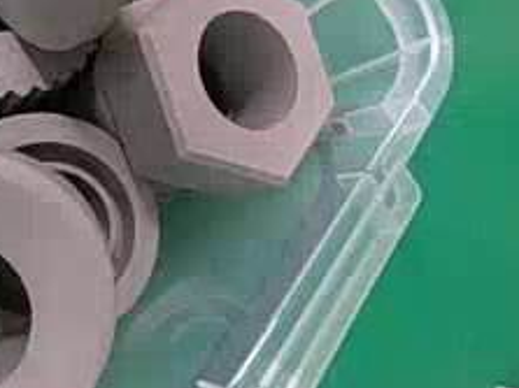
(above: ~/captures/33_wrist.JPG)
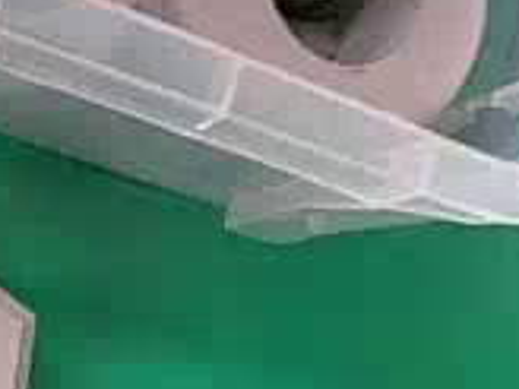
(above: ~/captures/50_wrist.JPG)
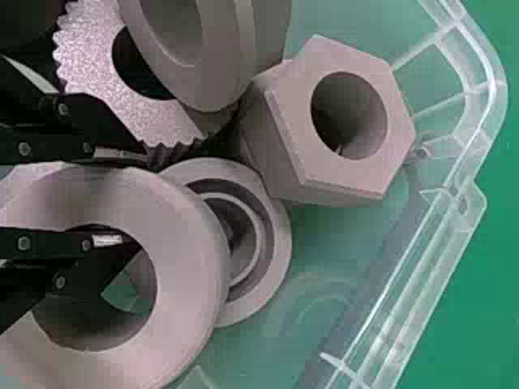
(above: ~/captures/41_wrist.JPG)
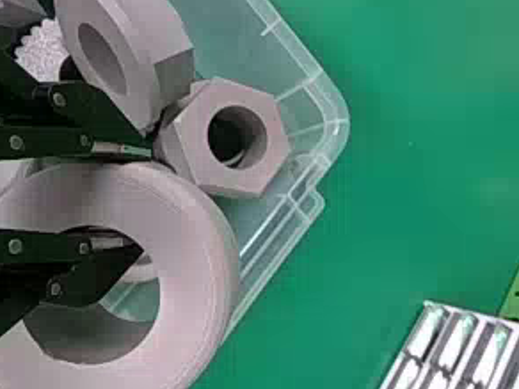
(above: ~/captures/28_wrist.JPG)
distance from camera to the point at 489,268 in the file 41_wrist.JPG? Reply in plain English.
It's about 34.4 cm away.
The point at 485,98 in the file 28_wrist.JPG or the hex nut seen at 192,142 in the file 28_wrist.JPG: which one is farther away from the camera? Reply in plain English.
The more distant is the point at 485,98 in the file 28_wrist.JPG.
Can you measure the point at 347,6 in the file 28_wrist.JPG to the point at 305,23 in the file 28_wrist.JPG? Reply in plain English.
7.6 cm
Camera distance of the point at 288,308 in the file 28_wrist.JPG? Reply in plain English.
Roughly 43.4 cm from the viewpoint.
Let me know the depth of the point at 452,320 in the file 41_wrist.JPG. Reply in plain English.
The camera is 32.0 cm from the point at 452,320 in the file 41_wrist.JPG.
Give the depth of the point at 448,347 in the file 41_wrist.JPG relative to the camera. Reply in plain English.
I'd estimate 31.4 cm.
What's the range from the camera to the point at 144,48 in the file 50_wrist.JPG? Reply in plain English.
Looks like 13.3 cm.
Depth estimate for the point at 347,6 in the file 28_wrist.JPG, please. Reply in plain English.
I'd estimate 48.6 cm.
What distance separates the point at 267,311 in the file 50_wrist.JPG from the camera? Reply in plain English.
The point at 267,311 in the file 50_wrist.JPG sits about 28.9 cm away.
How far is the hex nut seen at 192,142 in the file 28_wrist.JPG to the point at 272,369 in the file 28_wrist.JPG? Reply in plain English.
Somewhere around 27.5 cm.
